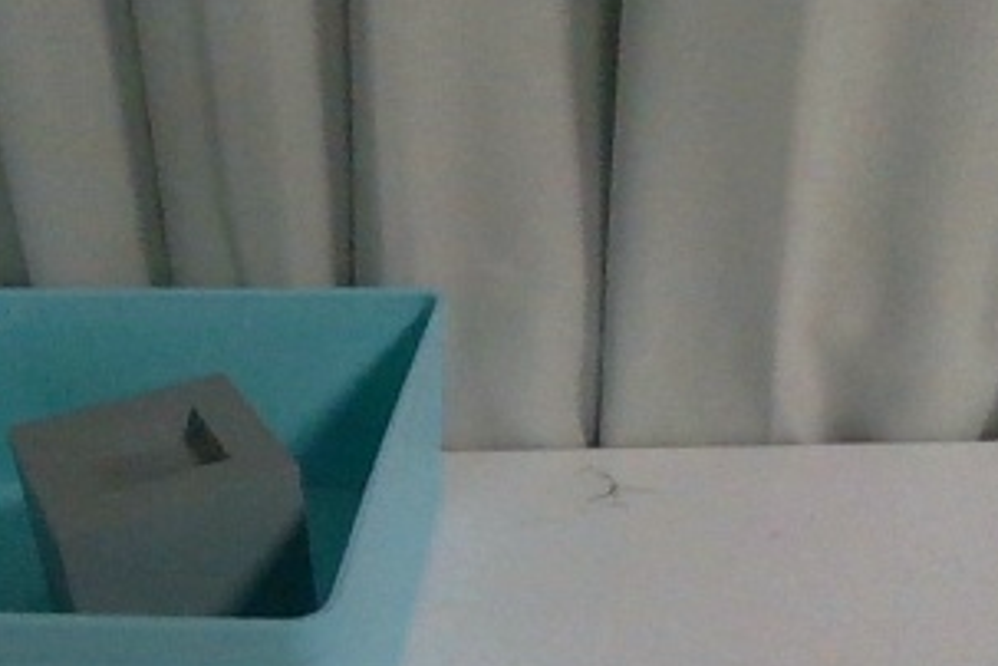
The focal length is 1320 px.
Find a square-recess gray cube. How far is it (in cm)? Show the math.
Location: (166, 492)
Endpoints: (41, 548), (300, 484)
Apparent size = sqrt((300 - 41)^2 + (548 - 484)^2) = 267 px
True size: about 9.5 cm
Depth = focal length * true size / apparent size = 1320 * 9.5 / 267 = 47.0 cm
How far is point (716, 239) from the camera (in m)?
0.587
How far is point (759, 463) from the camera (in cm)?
64.8
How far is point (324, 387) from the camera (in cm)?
59.6
